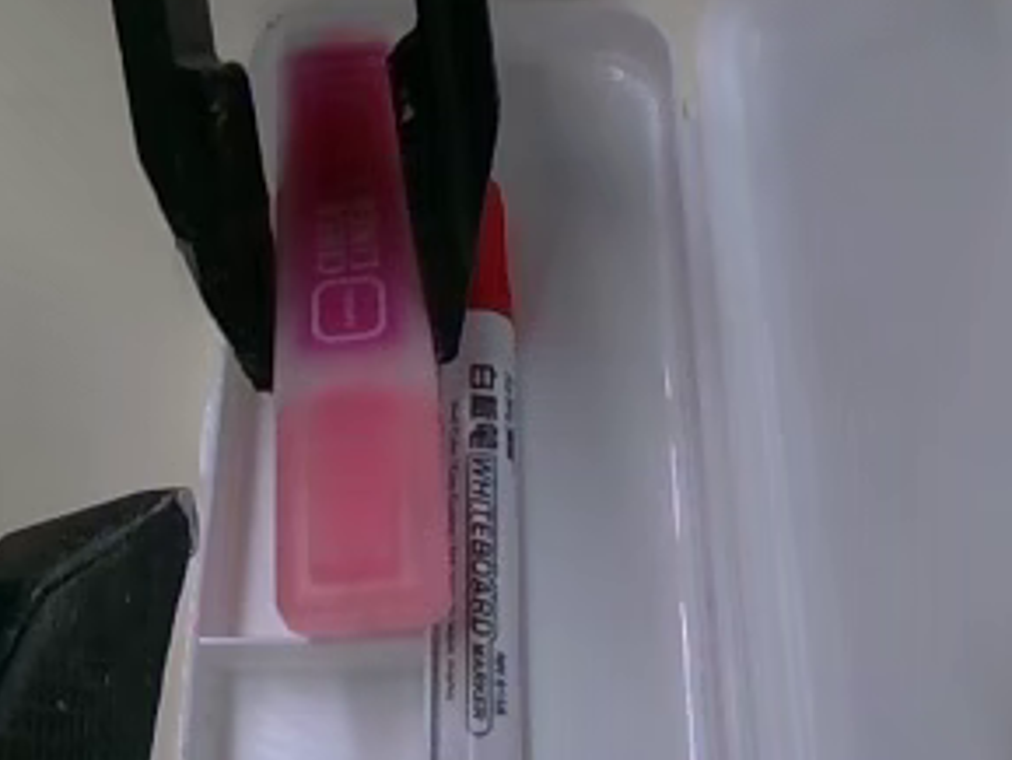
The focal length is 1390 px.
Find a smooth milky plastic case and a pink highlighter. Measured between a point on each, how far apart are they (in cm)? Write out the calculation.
Smooth milky plastic case: pixel (852, 316), depth ≈ 21.9 cm
Pink highlighter: pixel (362, 551), depth ≈ 21.8 cm
Difference in the image plane ≈ 8.6 cm
Depth difference = 21.9 - 21.8 = 0.1 cm
Straight-line distance = sqrt(difference in the image plane^2 + depth difference^2) = sqrt(8.6^2 + 0.1^2) = 8.6 cm
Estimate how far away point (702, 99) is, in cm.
27.7
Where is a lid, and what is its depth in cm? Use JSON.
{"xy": [943, 253], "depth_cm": 19.7}
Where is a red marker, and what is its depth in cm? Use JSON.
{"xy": [477, 642], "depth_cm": 22.2}
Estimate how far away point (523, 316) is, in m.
0.254
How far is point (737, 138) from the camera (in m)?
0.265
